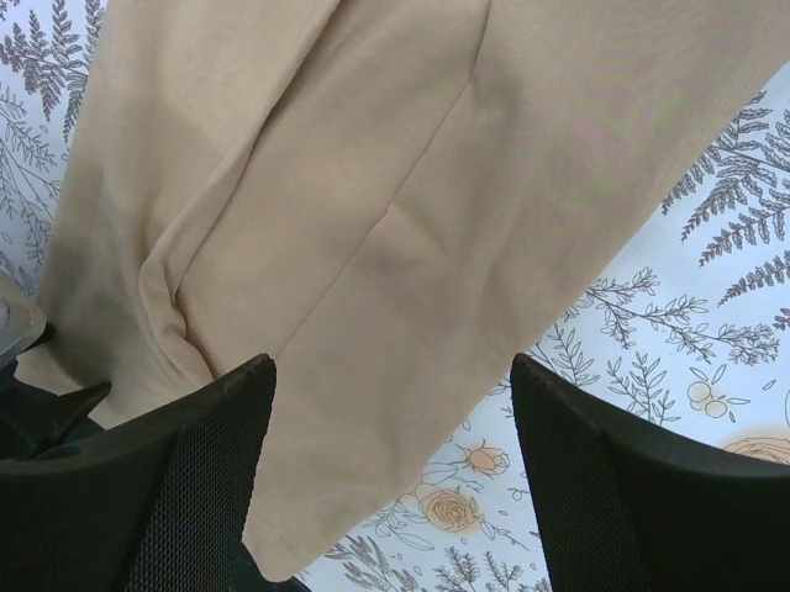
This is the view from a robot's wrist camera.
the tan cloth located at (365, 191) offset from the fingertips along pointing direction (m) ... 0.09
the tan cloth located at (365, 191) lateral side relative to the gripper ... left
